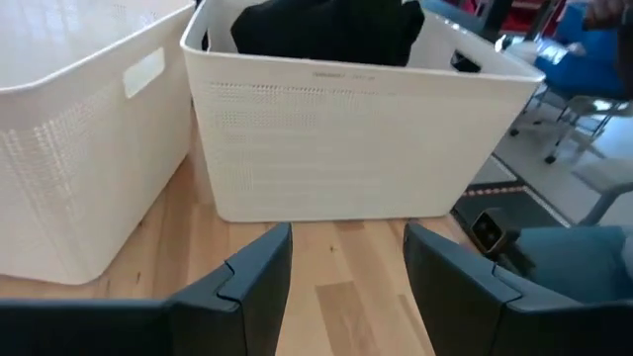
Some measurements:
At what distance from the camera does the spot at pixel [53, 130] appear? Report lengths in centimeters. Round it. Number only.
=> 21
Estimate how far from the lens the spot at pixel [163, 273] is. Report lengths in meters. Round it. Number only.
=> 0.35
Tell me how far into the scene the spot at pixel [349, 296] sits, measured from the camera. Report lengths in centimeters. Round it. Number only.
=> 35
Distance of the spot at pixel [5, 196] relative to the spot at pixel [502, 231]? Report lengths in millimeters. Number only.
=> 482
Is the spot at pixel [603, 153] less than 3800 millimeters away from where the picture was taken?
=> Yes.
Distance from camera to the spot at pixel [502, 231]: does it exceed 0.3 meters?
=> Yes.
